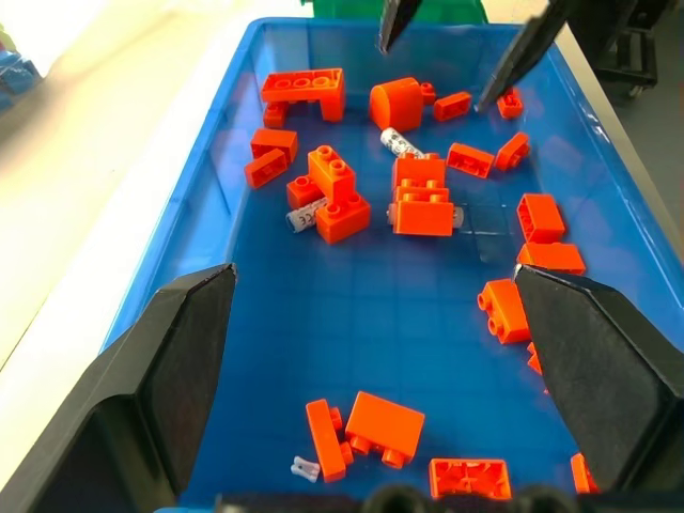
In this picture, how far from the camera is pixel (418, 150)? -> 308mm
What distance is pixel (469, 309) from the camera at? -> 224mm
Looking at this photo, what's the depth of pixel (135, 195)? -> 289mm
